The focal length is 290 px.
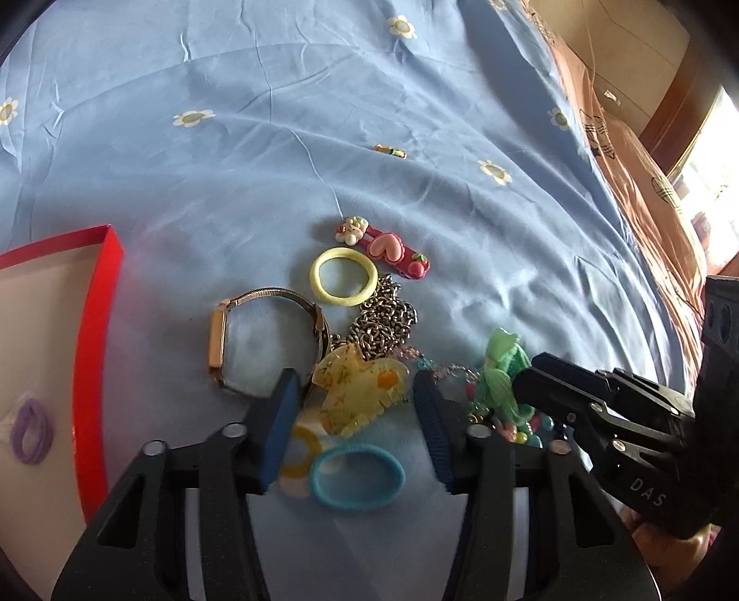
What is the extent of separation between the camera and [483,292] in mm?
183

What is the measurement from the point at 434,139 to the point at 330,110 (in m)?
0.121

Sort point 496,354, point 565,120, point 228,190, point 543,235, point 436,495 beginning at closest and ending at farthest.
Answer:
point 436,495, point 496,354, point 228,190, point 543,235, point 565,120

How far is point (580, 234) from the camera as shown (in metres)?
0.259

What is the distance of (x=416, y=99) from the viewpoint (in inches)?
12.54

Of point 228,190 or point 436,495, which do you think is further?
point 228,190

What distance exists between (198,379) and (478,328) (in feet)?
0.528

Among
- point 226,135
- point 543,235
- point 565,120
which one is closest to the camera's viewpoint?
point 226,135

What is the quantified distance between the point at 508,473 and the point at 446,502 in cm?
7.4

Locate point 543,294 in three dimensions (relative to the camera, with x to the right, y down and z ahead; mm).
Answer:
(141, -5, 200)

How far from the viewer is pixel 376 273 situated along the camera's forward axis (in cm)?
16.5

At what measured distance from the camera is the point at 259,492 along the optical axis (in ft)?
0.205

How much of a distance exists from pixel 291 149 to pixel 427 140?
16.0 cm

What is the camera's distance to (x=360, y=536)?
0.095 meters

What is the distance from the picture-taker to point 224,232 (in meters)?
0.157

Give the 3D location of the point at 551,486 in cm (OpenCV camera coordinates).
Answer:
(4.9, 4.9, 5.2)

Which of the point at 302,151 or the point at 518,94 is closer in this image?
the point at 302,151

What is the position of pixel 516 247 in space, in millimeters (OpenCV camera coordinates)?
(121, -44, 210)

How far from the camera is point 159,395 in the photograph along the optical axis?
10.7cm

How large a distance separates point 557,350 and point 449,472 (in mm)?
152

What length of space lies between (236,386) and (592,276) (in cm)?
31.7

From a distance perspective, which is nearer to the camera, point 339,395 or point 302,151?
point 339,395

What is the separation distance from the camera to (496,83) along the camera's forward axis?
0.368m
